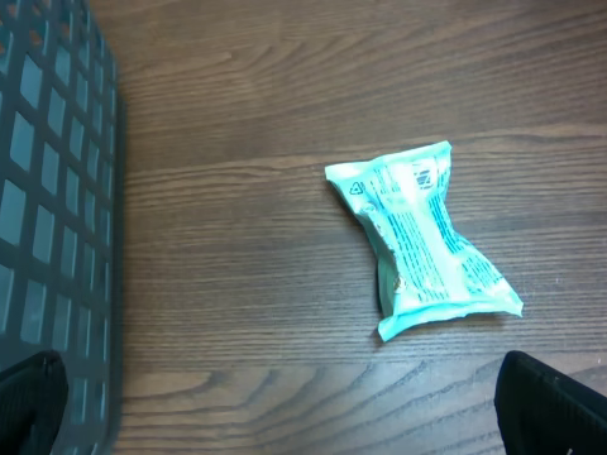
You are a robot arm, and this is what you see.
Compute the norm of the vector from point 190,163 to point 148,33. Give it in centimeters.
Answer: 16.9
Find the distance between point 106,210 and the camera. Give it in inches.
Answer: 10.3
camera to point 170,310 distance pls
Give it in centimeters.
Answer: 28.5
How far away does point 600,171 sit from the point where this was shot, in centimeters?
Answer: 29.9
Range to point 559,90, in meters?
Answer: 0.329
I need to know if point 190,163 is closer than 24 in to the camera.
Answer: yep
